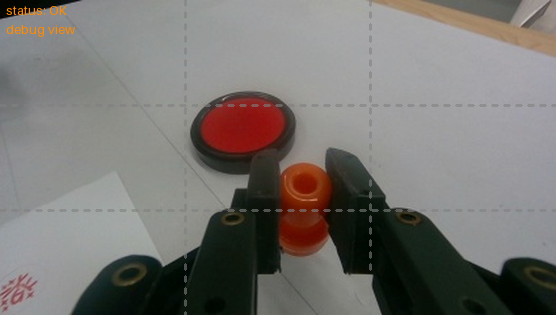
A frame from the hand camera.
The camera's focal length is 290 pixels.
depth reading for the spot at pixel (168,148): 0.194 m
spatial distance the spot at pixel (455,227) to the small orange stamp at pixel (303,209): 0.102 m
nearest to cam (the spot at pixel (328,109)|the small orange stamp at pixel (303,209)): the small orange stamp at pixel (303,209)
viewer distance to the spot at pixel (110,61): 0.278 m
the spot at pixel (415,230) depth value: 0.065 m
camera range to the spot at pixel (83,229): 0.155 m
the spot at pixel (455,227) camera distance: 0.144 m
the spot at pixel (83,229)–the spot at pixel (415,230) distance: 0.166 m
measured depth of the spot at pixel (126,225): 0.155 m
